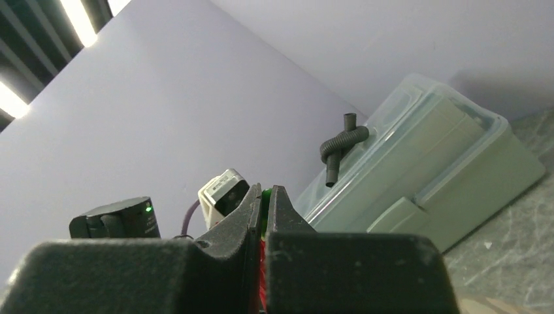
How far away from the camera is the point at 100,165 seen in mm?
663

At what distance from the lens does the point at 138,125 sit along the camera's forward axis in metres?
0.696

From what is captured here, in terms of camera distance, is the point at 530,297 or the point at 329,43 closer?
the point at 530,297

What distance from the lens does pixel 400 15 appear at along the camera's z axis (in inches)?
20.35

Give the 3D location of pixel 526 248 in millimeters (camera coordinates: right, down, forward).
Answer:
(323, 123, 371)

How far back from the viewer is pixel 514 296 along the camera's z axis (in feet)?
1.140

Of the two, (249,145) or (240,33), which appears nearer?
(249,145)

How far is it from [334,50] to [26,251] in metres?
0.825

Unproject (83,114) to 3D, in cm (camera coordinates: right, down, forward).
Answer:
(-48.0, -9.9, 68.0)

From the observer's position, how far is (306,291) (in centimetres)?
3.0

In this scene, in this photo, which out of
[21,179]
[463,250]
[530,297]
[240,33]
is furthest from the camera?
[240,33]

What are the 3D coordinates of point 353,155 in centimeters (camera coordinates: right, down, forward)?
(13.2, -0.1, 52.7)

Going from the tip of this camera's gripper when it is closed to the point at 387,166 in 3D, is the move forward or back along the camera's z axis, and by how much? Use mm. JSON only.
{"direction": "forward", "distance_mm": 303}

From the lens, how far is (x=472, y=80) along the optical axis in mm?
537

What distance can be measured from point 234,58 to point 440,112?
55.7 cm

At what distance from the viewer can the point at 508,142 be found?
0.390 meters

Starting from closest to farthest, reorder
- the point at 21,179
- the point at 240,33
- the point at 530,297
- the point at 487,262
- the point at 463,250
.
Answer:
the point at 530,297, the point at 487,262, the point at 463,250, the point at 21,179, the point at 240,33

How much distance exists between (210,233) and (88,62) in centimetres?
81.8

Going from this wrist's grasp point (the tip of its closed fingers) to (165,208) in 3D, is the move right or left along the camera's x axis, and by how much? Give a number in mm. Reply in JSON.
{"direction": "left", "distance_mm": 269}

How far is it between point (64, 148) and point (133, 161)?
158 mm

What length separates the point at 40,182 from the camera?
0.636 meters

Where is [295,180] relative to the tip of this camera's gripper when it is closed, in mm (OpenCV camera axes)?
(41, 45, 587)

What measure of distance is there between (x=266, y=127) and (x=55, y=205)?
0.519m

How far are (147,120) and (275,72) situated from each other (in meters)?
0.357

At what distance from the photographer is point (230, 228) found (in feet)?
0.284

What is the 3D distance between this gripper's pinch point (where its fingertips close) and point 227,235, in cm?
7.0
